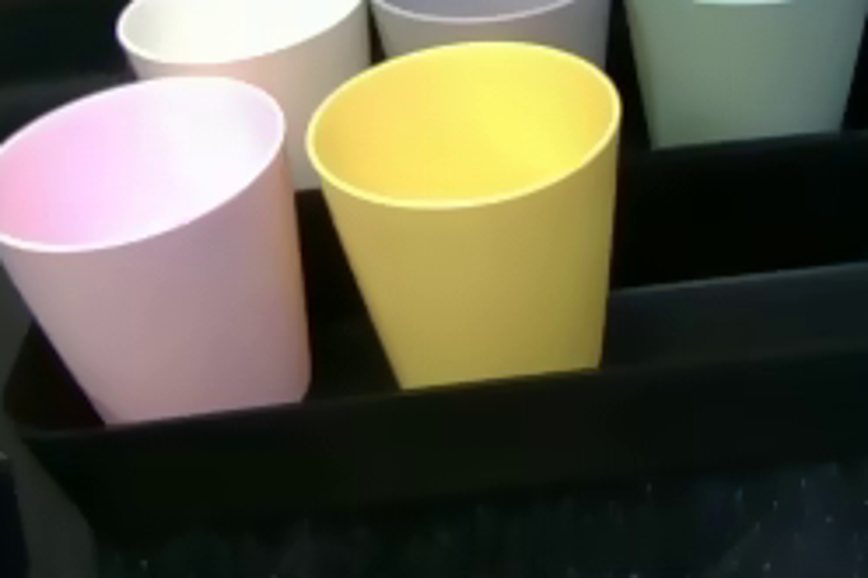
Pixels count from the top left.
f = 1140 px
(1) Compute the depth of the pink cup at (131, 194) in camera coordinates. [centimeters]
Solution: Somewhere near 29.8 cm.
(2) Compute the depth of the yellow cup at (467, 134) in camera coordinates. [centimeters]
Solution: Somewhere near 30.2 cm.
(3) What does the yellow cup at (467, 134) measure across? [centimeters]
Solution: The yellow cup at (467, 134): about 6.4 cm.
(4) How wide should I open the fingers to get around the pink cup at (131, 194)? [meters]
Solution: My estimate is 0.066 m.
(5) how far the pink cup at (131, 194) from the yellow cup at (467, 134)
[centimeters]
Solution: About 9.0 cm.
